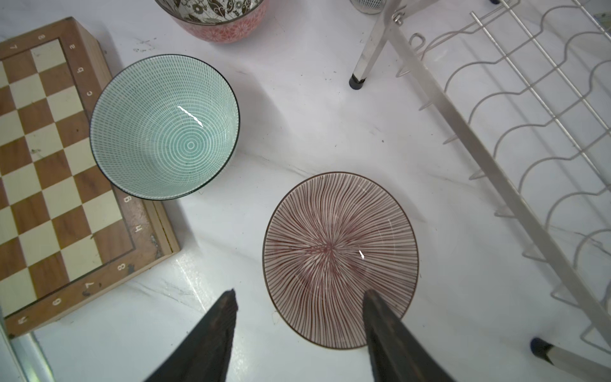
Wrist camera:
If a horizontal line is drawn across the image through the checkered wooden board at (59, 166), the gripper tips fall below it.
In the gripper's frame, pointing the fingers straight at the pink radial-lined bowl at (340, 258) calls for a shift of 4.3 cm to the right and 6.4 cm down.
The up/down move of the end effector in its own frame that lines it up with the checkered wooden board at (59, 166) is 1.5 cm up.
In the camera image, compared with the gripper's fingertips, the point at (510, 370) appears lower.
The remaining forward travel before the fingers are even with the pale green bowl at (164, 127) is 15.0 cm.
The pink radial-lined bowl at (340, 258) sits 11.6 cm from the gripper's fingertips.
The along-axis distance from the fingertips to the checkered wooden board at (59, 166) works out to 11.1 cm.
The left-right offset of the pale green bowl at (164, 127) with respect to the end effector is 12.8 cm to the left.
